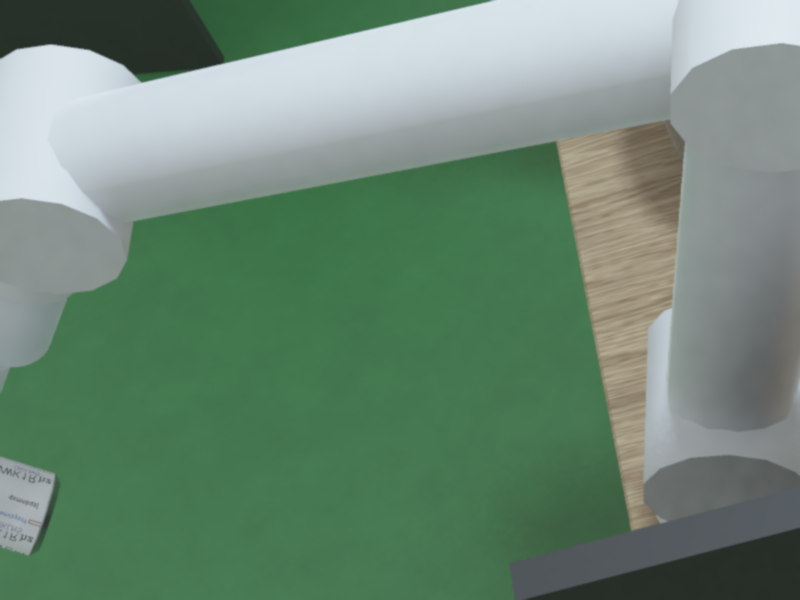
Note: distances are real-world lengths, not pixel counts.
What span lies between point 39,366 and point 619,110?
5.736ft

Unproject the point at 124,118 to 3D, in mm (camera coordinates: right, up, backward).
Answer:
(-142, 94, -1292)

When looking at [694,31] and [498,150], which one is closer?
[694,31]

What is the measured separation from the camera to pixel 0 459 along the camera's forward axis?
1549 millimetres

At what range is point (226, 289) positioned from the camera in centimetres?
277.0

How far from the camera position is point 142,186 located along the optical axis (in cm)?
129.3

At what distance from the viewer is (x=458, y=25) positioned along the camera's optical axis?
1.172 meters

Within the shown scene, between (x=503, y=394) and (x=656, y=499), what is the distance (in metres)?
1.195

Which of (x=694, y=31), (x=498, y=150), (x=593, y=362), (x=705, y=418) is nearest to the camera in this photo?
(x=694, y=31)

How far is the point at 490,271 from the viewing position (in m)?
2.669

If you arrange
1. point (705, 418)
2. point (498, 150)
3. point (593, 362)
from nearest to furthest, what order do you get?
1. point (498, 150)
2. point (705, 418)
3. point (593, 362)

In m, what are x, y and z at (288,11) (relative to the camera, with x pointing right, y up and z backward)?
(-0.132, 0.341, -2.965)

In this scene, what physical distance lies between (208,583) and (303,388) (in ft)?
0.777

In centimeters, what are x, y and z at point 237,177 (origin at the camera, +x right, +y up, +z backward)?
(-8.2, 6.2, -126.0)

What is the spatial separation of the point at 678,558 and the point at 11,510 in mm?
546

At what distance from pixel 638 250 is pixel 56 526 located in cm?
121.3

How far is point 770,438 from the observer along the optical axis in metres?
1.347

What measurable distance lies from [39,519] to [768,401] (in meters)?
0.472

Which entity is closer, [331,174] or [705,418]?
[331,174]

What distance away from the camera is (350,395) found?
2.641 meters

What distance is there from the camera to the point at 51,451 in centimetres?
272.8

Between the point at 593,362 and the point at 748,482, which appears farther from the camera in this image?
the point at 593,362

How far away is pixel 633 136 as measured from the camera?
1660 mm
